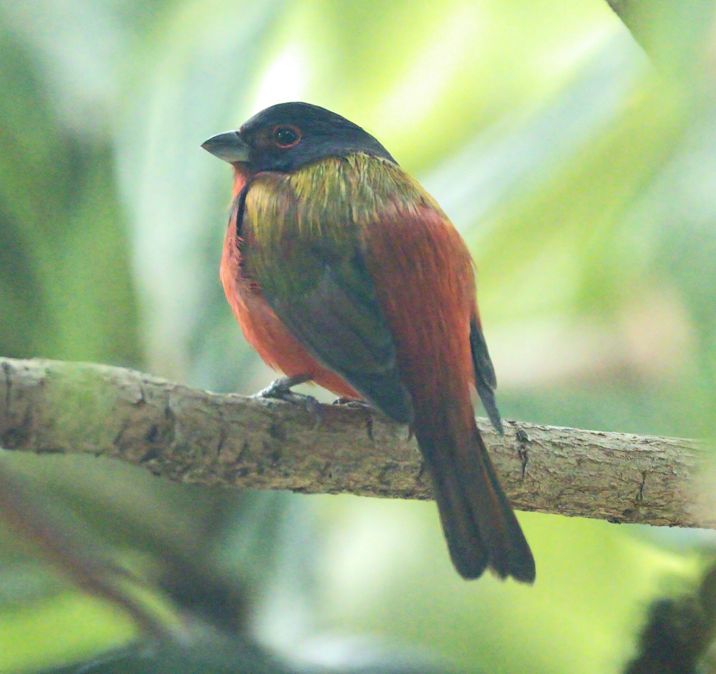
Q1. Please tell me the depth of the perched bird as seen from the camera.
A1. About 216 mm.

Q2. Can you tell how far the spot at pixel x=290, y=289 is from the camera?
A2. About 219 mm.

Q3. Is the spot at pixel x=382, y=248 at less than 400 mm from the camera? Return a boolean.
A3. True

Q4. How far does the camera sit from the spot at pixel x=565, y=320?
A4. About 240 mm.

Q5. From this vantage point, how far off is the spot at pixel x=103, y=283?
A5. About 215 mm.

